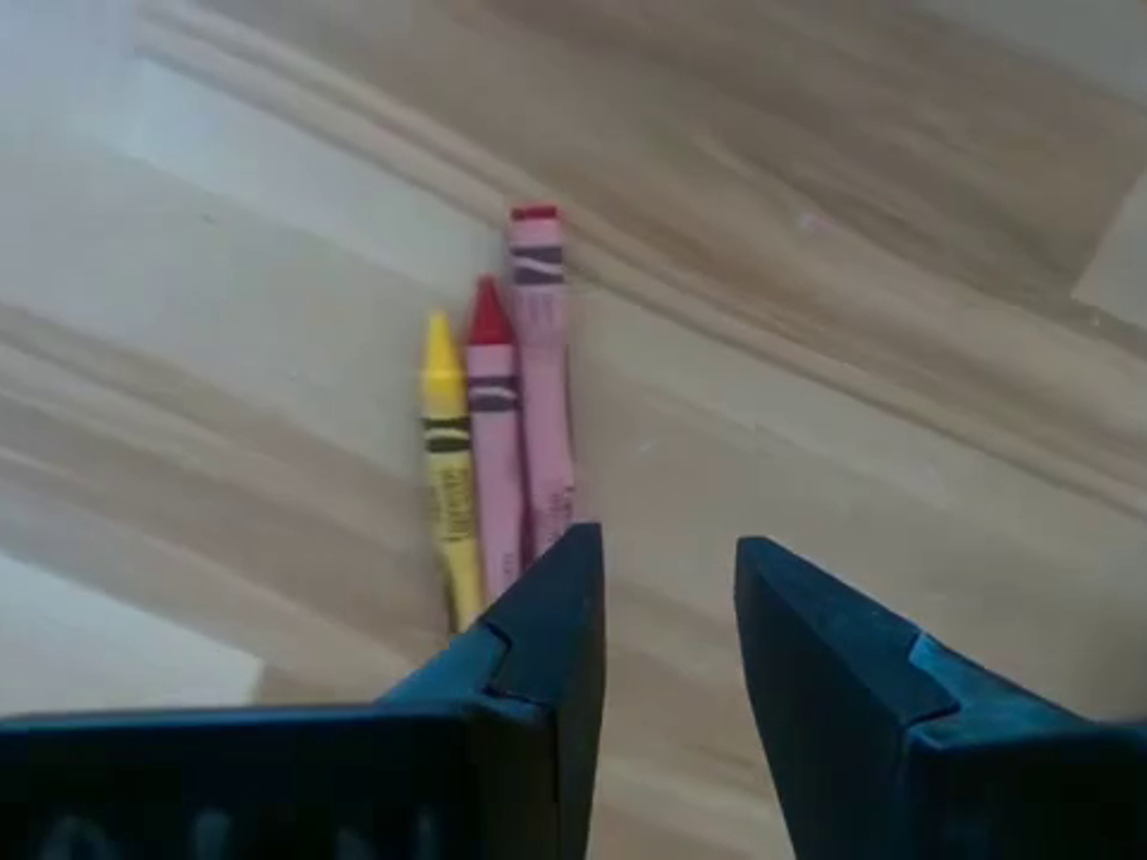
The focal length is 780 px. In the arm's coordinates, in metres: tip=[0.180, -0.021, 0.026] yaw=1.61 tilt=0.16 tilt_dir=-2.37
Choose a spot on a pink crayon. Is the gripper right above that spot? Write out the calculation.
Pink crayon: at (488, 443)
Going straight down, the gripper lands at: (692, 478)
Gap right in the image ≈ -0.038 m
Gap up in the image ≈ 0.007 m
Image right, in the arm's axes = (cos(yaw), sin(yaw)) = (cos(1.61), sin(1.61)) = (-0.039, 0.999)
Image up, in the arm's axes = (-sin(yaw), cos(yaw)) = (-0.999, -0.039)
Move = gap right · image right + gap up · image up = -0.038 · (-0.039, 0.999) + 0.007 · (-0.999, -0.039) = (-0.006, -0.038) m
Target = tip + move = (0.180, -0.021) + (-0.006, -0.038) = (0.174, -0.059) m
Distance to move = √((-0.006)² + (-0.038)²) = 0.038 m
Lined up (within 0.02 m)? 0.038 ≥ 0.02, so no
